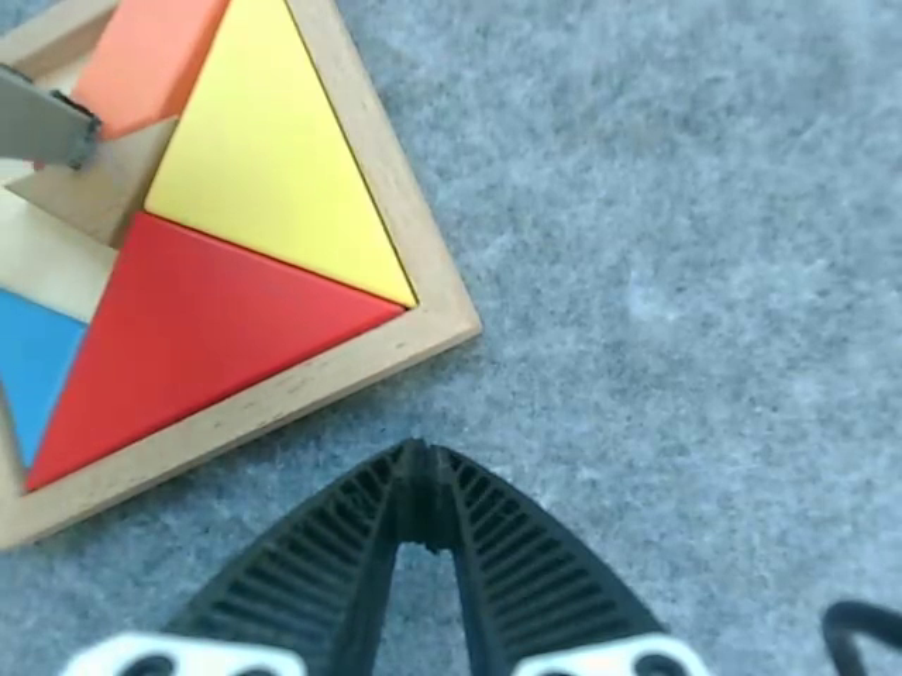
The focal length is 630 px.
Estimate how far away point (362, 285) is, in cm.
13.5
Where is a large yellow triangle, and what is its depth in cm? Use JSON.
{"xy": [258, 172], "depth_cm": 14.2}
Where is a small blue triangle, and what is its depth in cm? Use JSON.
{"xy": [38, 338], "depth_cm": 14.5}
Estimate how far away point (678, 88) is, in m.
0.138
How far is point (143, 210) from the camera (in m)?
0.146
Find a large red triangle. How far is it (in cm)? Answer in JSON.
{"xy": [202, 317], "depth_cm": 13.9}
